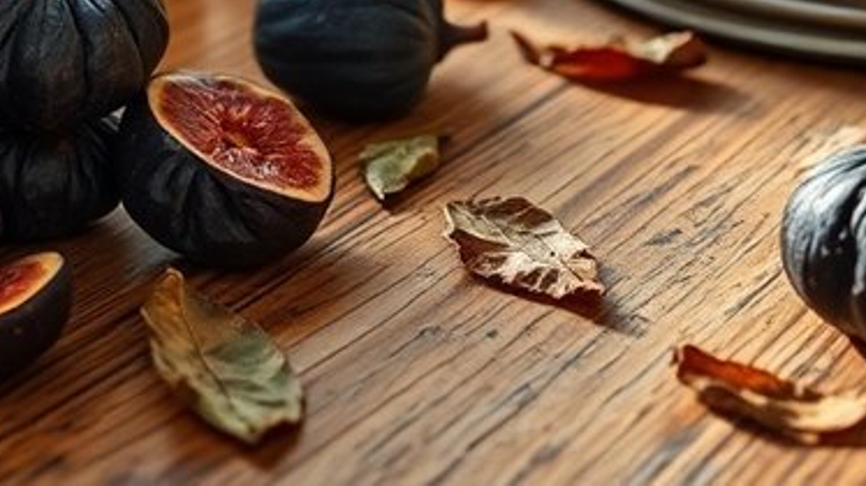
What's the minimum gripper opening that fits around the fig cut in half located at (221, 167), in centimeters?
Approximately 4.1cm.
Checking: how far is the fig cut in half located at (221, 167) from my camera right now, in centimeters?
Approximately 67.1cm.
